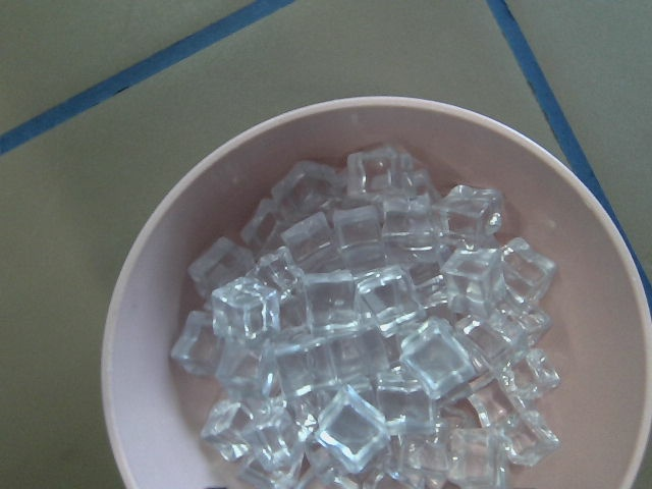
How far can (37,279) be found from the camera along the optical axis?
0.268 meters

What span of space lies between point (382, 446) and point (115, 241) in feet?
0.594

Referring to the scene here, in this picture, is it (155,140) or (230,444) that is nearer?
(230,444)

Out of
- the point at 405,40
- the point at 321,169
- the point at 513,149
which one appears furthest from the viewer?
the point at 405,40

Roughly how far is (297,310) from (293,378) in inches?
1.19

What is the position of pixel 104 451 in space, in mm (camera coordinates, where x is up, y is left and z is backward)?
(-120, 128, -269)

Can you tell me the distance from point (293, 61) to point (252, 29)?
3.0 centimetres

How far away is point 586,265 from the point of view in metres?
0.192

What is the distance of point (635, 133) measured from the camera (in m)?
0.267

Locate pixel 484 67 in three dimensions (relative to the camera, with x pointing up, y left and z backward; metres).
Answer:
(0.099, -0.089, -0.267)

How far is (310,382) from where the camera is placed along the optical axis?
0.688 ft

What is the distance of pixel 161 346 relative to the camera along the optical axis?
8.07 inches

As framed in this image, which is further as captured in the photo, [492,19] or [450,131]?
[492,19]

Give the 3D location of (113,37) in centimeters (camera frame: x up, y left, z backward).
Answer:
(11.7, 12.1, -26.6)

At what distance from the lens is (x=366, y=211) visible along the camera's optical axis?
0.213 metres

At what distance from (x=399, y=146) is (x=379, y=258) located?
50 mm

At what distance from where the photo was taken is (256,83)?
0.875 ft

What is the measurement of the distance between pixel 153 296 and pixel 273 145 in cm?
7.8

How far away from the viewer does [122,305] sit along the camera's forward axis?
17.2 cm

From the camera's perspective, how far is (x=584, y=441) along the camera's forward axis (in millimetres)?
196

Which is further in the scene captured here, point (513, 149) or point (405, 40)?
point (405, 40)

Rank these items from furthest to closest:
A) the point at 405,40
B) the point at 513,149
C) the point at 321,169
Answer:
the point at 405,40 → the point at 321,169 → the point at 513,149

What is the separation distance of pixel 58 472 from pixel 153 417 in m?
0.129
